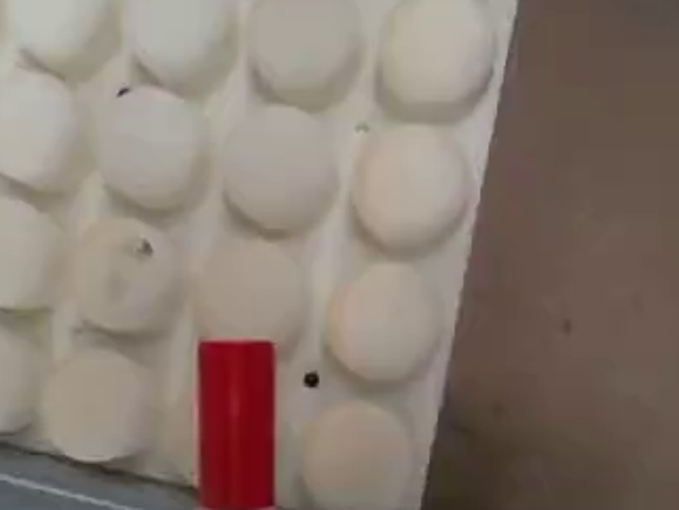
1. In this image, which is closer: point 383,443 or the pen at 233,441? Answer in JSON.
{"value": "pen at 233,441"}
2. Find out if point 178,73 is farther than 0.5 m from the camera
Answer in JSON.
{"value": false}
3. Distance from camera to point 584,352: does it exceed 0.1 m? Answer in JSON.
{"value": true}
